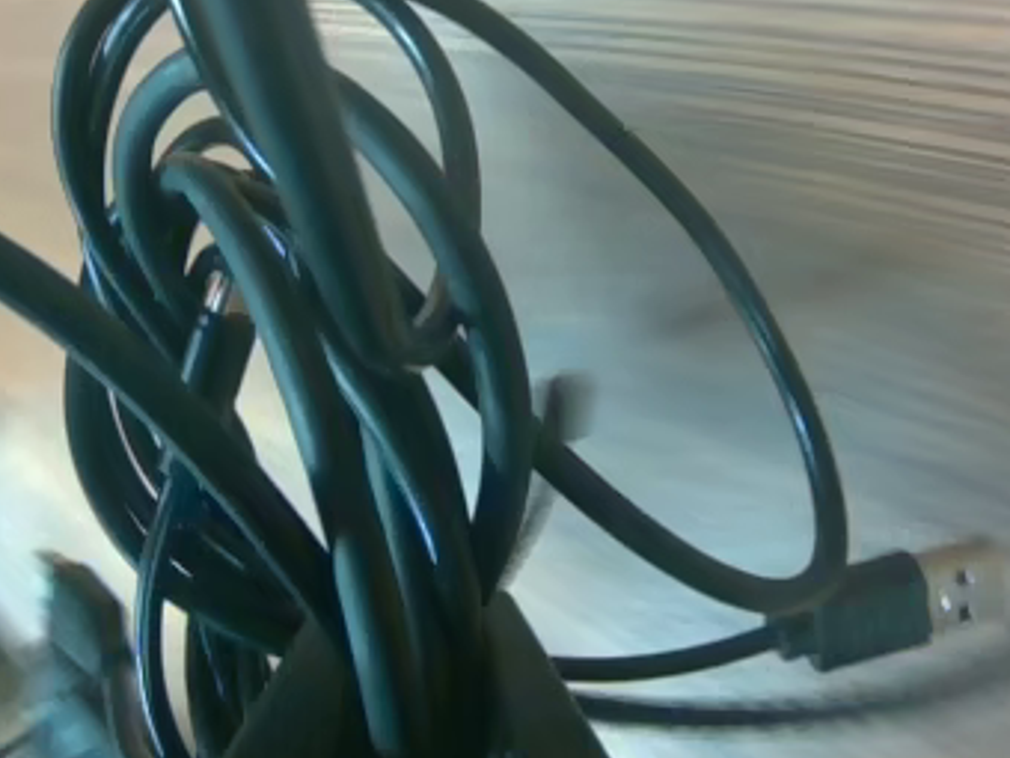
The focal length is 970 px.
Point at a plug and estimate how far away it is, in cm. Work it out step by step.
Pixel: (913, 595)
Opposite edges: (779, 634), (1000, 573)
Size in pixels = √((1000 − 779)² + (634 − 573)²) = 229 px
Real size ≈ 4.3 cm
Distance = focal length × real size / size in pixels = 970 × 4.3 / 229 = 18.2 cm
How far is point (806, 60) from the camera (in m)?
0.181
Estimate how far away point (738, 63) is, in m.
0.190
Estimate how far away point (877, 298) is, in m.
0.181
